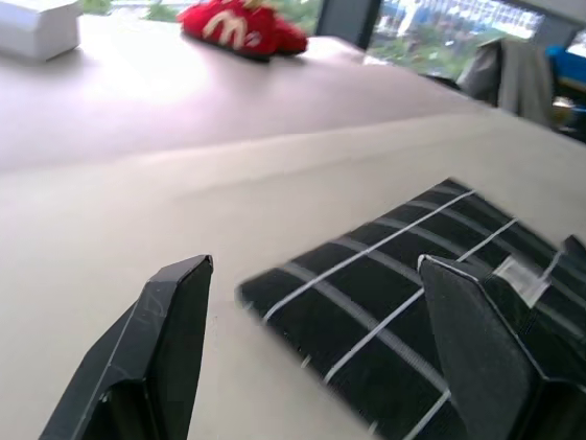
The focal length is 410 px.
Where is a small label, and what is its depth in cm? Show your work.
Pixel: (524, 281)
Edges: (505, 261), (540, 295)
Apparent size = √((540 − 505)² + (295 − 261)²) = 49 px
Real size ≈ 2.9 cm
Distance = focal length × real size ÷ apparent size = 410 × 2.9 ÷ 49 = 24.3 cm
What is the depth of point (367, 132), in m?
0.398
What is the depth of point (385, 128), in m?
0.422
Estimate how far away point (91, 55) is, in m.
0.391
